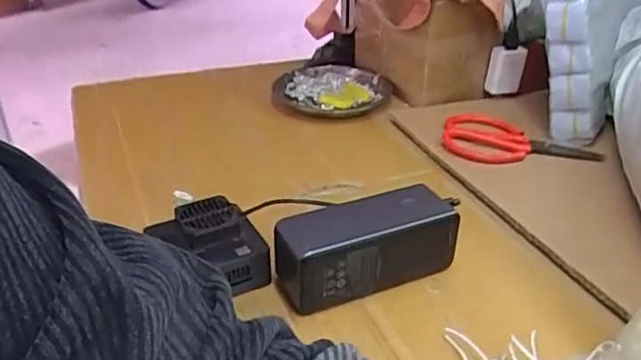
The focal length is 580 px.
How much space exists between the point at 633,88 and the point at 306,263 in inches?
15.03

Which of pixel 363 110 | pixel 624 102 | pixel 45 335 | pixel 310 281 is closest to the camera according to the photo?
pixel 45 335

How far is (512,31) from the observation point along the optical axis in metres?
0.692

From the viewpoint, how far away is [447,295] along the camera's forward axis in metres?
0.436

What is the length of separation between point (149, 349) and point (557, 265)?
352mm

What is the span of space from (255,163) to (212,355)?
581mm

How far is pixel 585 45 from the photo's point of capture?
593mm

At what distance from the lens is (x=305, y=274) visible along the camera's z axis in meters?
0.388

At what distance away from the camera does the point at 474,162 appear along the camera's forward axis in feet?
1.923

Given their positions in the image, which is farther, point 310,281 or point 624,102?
point 624,102

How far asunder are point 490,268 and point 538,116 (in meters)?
0.383

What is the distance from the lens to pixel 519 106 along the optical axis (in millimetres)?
757

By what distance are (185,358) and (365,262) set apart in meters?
0.194

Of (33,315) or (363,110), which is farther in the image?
(363,110)

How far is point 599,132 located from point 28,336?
24.18 inches

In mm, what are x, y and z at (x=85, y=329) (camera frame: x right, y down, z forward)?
(-81, 52, 199)

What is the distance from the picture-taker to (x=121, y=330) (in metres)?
0.205

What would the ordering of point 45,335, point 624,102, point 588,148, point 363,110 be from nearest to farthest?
point 45,335, point 624,102, point 588,148, point 363,110

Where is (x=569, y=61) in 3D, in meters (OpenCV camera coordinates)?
(0.262, -0.125, 0.607)

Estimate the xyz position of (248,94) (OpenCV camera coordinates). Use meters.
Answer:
(-0.089, -0.106, 0.718)

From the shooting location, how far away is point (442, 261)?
17.41 inches

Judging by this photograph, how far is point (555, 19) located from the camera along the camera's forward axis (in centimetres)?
61.5

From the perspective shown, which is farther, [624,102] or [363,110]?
[363,110]
